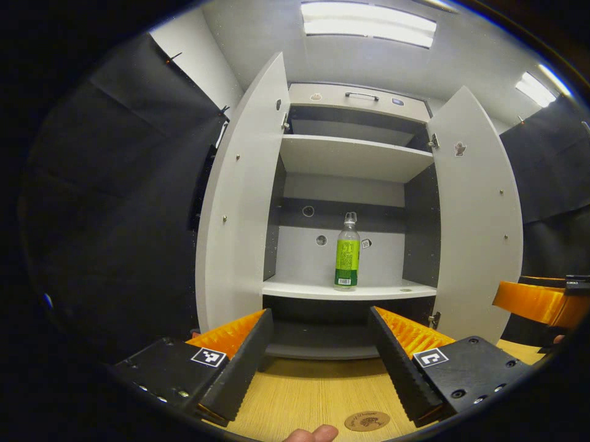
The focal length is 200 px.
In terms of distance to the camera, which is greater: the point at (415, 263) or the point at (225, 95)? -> The point at (225, 95)
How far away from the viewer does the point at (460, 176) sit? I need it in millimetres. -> 340mm
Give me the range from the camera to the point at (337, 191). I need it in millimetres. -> 707mm
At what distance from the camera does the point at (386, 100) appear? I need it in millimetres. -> 504mm
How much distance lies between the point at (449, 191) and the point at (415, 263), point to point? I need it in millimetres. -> 303mm
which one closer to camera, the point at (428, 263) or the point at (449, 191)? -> The point at (449, 191)
